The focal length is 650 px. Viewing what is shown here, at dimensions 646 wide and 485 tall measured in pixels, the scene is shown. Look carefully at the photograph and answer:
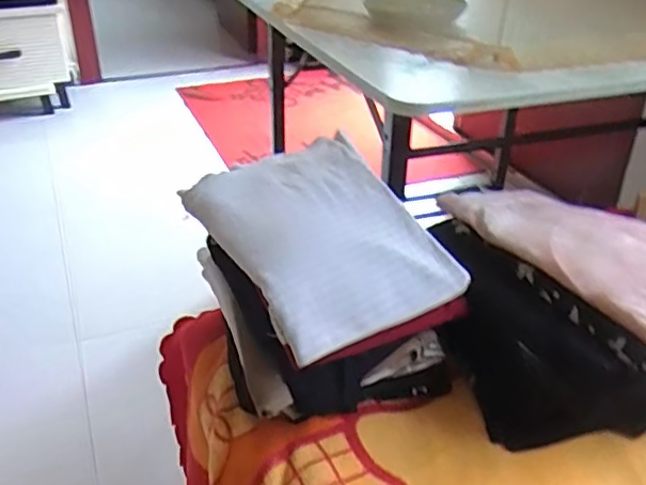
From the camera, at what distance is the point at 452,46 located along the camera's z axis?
919 mm

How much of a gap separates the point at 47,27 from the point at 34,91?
1.074ft

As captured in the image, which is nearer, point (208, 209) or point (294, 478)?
point (294, 478)

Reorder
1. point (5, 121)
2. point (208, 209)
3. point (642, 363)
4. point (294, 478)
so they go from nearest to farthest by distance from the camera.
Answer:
1. point (642, 363)
2. point (294, 478)
3. point (208, 209)
4. point (5, 121)

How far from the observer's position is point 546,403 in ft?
1.939

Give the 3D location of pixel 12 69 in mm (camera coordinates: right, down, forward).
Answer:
(-1216, -675, 2527)

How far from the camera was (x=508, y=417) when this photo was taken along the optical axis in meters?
0.617

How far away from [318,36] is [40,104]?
6.508ft

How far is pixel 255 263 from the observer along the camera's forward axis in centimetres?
58.6

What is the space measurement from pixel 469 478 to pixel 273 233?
28.5 cm

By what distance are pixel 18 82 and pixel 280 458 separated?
96.89 inches

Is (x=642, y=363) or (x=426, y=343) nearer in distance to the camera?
(x=642, y=363)

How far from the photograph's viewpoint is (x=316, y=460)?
0.595m

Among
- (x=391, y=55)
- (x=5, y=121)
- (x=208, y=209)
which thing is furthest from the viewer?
(x=5, y=121)

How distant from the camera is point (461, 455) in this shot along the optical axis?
0.607m

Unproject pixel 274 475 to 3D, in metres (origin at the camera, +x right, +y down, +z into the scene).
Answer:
(-0.044, 0.212, 0.588)

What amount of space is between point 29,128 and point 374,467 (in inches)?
98.26

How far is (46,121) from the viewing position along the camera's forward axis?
2669 mm

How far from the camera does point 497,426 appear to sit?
24.53 inches

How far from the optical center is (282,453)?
1.981 feet

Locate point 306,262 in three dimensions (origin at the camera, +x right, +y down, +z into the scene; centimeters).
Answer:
(-1.4, 1.8, 58.5)

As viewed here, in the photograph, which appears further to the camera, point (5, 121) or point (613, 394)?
point (5, 121)

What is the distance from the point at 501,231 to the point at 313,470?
298mm
